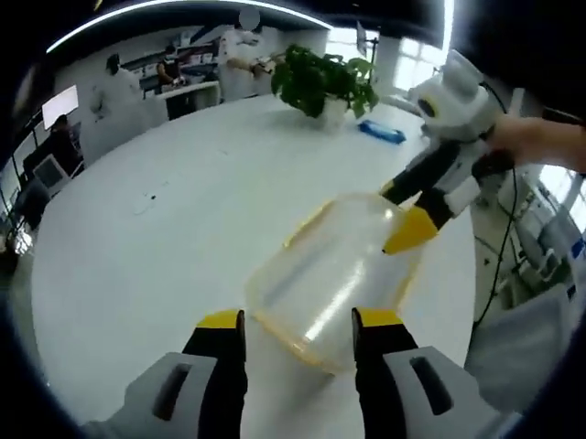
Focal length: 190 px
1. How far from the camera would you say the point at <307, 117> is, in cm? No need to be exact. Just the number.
71
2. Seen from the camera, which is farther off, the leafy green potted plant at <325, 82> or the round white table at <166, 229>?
leafy green potted plant
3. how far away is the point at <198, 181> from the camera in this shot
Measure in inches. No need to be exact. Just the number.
14
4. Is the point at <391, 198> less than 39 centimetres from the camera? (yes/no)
yes
